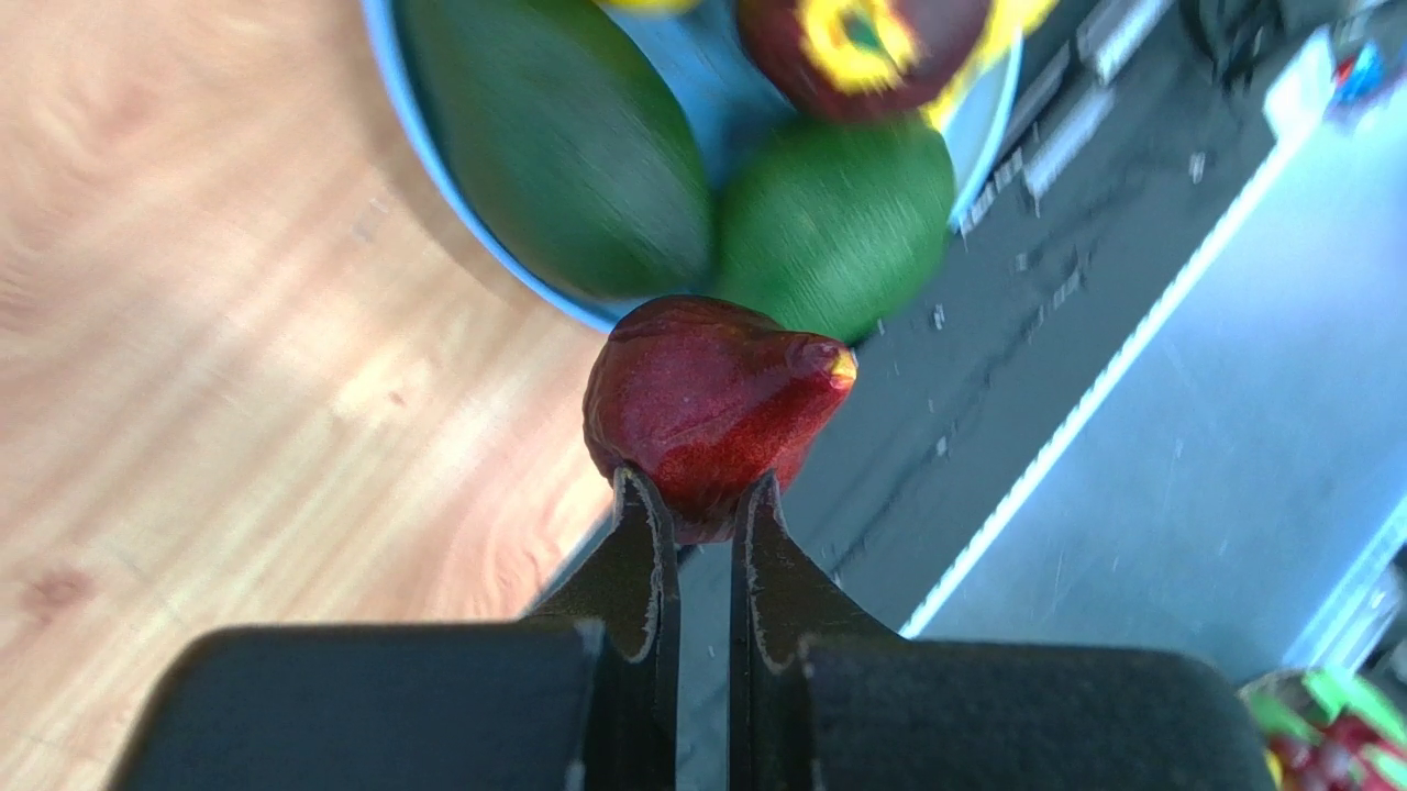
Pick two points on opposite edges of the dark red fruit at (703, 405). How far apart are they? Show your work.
True size: about 4.3 cm
Edges: (605, 344), (800, 467)
Size in pixels = sqrt((800 - 605)^2 + (467 - 344)^2) = 231 px
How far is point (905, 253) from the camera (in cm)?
19.6
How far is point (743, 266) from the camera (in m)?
0.195
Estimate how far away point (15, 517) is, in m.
0.183
